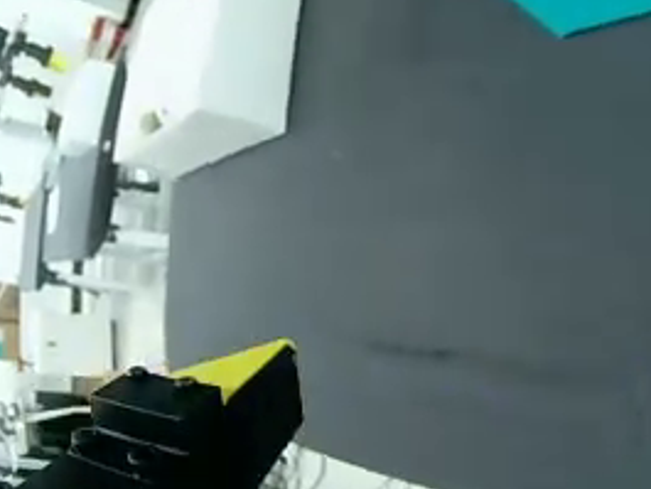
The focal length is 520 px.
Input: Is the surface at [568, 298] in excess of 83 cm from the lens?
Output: no
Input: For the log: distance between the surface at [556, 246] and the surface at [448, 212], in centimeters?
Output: That's roughly 11.8 cm.
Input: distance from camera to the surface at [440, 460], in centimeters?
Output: 46.0 cm, roughly.
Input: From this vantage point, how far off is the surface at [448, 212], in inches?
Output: About 18.7 in from the camera.
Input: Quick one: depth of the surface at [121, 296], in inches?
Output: 145.3 in from the camera.
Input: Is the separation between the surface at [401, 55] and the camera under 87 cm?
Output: yes
